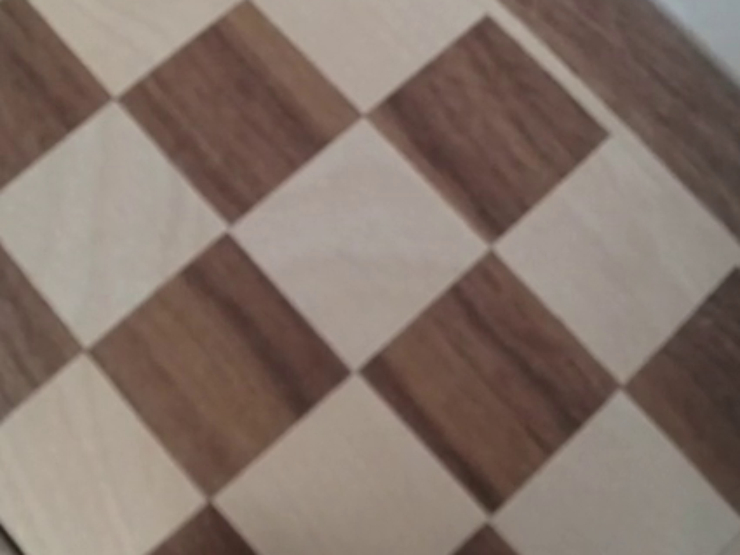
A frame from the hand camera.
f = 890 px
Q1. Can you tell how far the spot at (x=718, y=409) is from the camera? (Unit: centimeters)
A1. Around 14.1 centimeters.

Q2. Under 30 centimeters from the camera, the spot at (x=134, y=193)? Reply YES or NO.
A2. YES.

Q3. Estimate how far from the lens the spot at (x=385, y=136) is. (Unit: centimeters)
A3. Around 14.7 centimeters.

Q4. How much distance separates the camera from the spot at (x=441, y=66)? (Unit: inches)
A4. Around 5.9 inches.

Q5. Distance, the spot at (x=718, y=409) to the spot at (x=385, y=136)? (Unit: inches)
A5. Around 2.8 inches.

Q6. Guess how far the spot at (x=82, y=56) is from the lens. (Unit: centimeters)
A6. Around 14.7 centimeters.

